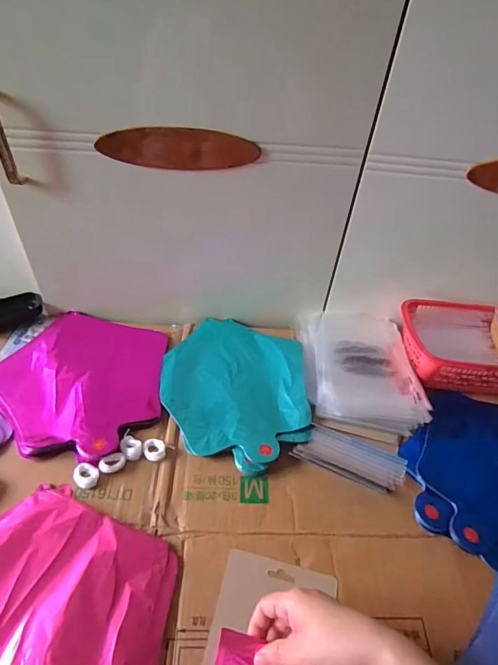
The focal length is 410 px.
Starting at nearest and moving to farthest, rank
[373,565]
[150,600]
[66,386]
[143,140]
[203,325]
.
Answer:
[150,600]
[373,565]
[143,140]
[66,386]
[203,325]

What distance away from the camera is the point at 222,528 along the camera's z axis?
447mm

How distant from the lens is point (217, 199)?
2.332 ft

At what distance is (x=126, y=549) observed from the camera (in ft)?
1.37

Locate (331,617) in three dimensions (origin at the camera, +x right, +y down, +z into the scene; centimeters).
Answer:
(6.7, 22.8, 32.7)

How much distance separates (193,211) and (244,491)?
456mm

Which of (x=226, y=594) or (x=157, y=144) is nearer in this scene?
(x=226, y=594)

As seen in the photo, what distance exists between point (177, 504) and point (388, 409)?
0.992 ft

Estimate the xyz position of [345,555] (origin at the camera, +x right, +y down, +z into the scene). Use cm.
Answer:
(10.4, 24.0, 43.9)

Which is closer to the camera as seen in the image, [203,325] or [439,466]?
[439,466]

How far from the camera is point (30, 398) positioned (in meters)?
0.54

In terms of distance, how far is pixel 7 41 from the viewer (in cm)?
47.2

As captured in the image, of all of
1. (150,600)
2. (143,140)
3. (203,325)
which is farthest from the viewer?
(203,325)

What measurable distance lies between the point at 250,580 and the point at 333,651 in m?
0.12

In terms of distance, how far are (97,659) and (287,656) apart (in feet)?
0.55

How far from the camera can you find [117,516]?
1.469ft

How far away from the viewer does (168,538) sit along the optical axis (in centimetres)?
43.5

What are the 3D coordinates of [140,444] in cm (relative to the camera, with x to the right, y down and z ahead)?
(-13.5, 13.9, 50.7)

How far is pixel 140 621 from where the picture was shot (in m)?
0.38

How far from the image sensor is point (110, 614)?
37.9cm

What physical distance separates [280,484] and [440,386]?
0.946 feet

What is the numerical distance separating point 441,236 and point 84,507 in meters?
0.62

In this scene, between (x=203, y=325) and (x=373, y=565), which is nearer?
(x=373, y=565)
